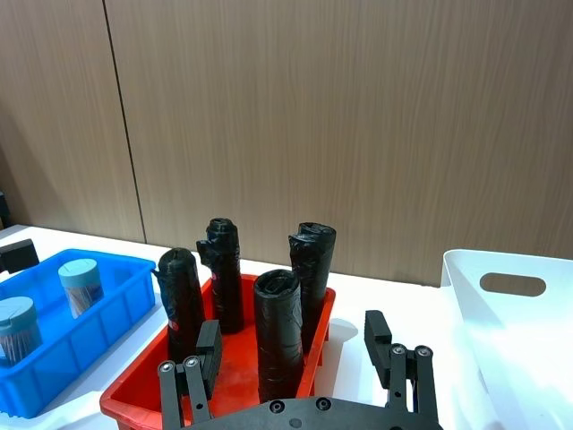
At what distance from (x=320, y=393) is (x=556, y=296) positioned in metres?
0.328

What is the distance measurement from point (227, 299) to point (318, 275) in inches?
5.18

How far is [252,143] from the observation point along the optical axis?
23.87 inches

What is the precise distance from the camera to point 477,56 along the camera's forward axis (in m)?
0.462

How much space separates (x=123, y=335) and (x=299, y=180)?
0.357 m

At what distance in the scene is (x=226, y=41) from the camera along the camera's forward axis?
55.9 centimetres

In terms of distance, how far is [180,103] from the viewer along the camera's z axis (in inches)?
24.47

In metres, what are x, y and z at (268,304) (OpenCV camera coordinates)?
(-0.014, 0.075, 0.297)

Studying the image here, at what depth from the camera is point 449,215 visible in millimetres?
546

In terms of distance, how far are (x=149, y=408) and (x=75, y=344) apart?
0.411 feet

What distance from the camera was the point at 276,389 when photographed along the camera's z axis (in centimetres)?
33.8

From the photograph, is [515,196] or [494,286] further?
[494,286]

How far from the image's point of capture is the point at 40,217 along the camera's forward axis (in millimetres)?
834

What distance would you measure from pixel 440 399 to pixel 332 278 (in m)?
0.276

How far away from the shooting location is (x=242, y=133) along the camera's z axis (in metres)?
0.606

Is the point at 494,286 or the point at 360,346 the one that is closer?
the point at 360,346

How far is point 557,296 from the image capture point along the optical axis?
450 mm

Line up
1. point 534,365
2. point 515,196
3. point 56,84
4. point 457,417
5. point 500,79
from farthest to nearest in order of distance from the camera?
point 56,84
point 515,196
point 500,79
point 534,365
point 457,417

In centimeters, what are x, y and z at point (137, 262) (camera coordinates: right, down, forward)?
(-22.9, 7.2, 54.5)

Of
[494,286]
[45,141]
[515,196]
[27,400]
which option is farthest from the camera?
[45,141]

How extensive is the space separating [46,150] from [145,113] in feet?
0.923

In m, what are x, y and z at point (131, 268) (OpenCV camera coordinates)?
(-0.240, 0.082, 0.548)

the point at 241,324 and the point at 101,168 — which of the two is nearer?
the point at 241,324
